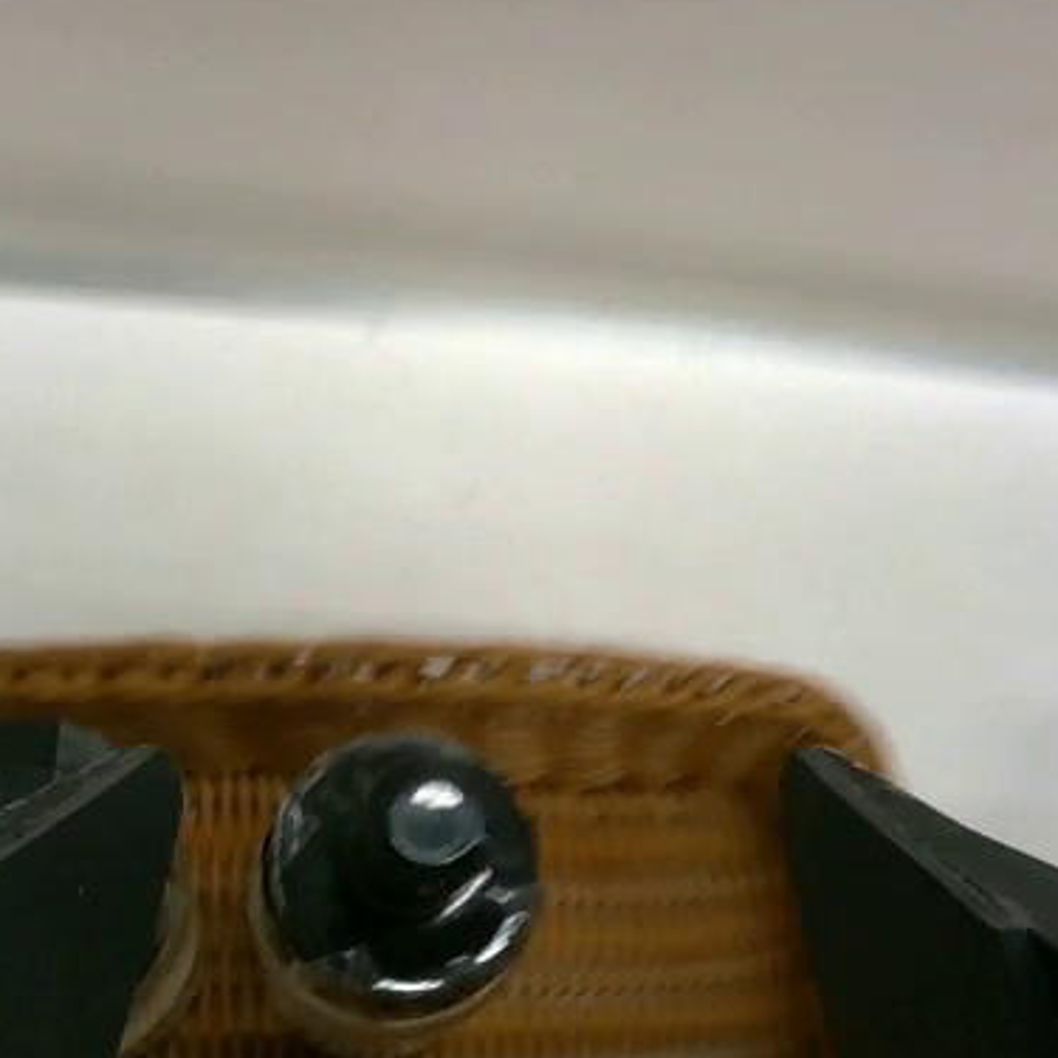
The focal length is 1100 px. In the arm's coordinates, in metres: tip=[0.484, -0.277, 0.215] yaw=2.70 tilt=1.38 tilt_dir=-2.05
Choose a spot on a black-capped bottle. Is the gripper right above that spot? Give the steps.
Black-capped bottle: at (396, 901)
Spot straight below the gripper: (408, 903)
Error right in the image ≈ -0.002 m
Error up in the image ≈ 0.001 m
Image right, in the arm's axes = (cos(yaw), sin(yaw)) = (cos(2.70), sin(2.70)) = (-0.904, 0.427)
Image up, in the arm's axes = (-sin(yaw), cos(yaw)) = (-0.427, -0.904)
Move = error right × image right + error up × image up = -0.002 × (-0.904, 0.427) + 0.001 × (-0.427, -0.904) = (0.001, -0.002) m
New position = tip + move = (0.484, -0.277) + (0.001, -0.002) = (0.485, -0.279) m
Distance to move = √(0.001² + (-0.002)²) = 0.002 m
Lined up (within 0.02 m)? 0.002 < 0.02, so yes
